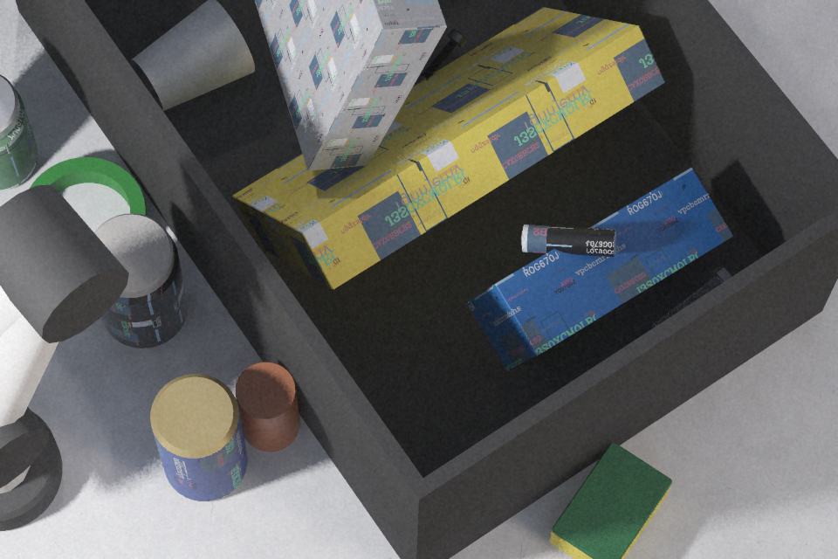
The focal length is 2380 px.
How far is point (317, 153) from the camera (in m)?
1.794
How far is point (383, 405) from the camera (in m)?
1.899
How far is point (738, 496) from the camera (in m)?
1.877
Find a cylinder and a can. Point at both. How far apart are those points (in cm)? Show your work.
Cylinder: at (268, 406), depth: about 181.3 cm
Can: at (199, 437), depth: about 176.2 cm
Difference in the image plane: about 5.2 cm
Depth difference = 181.3 - 176.2 = 5.1 cm
Distance = sqrt(difference in the image plane^2 + depth difference^2) = sqrt(5.2^2 + 5.1^2) = 7.3 cm
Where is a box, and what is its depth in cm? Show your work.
Pixel: (600, 281)
Edges: (487, 336), (712, 202)
Apparent size = sqrt((712 - 487)^2 + (336 - 202)^2) = 262 px
Real size: about 20.4 cm
Distance from the camera = focal length * real size / apparent size = 2380 * 20.4 / 262 = 185.3 cm
